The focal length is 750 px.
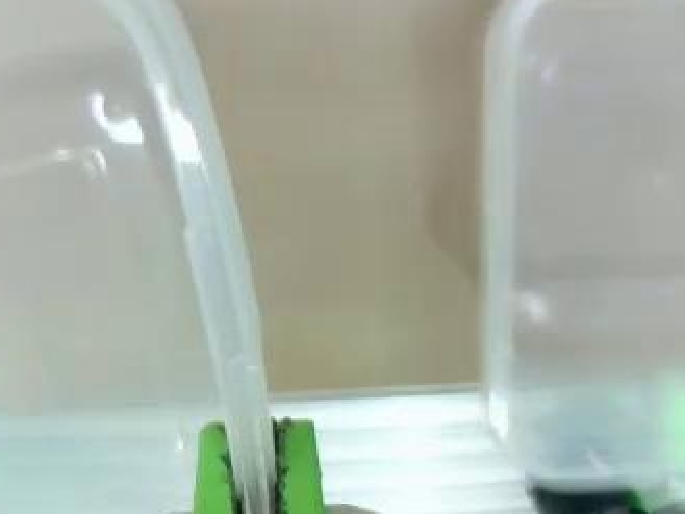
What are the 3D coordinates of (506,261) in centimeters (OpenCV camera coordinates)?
(8.3, 0.2, 37.3)

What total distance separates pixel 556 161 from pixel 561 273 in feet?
0.190

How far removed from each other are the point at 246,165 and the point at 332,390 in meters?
0.126

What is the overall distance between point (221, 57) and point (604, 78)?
18.2 centimetres

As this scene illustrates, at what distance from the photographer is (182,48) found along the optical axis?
324mm

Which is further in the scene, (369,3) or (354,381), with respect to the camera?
(354,381)

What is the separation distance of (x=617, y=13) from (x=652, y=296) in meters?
0.148

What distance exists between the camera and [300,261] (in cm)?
36.6

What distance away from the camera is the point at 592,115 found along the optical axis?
0.351 metres

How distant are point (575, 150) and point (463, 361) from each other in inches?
4.81

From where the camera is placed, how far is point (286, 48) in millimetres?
333

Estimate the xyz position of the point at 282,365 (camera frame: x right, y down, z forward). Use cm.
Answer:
(-3.1, 5.6, 38.4)

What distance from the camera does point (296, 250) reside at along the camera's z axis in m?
0.365

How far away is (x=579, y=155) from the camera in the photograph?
35.7 cm

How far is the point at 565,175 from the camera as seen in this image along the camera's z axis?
0.360m

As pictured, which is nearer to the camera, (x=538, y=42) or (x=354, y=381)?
(x=538, y=42)

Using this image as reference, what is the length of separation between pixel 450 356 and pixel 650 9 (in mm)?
203

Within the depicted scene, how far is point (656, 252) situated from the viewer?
1.232 feet

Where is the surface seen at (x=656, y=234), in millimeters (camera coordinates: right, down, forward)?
(165, -13, 372)

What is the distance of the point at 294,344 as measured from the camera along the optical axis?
0.381 meters
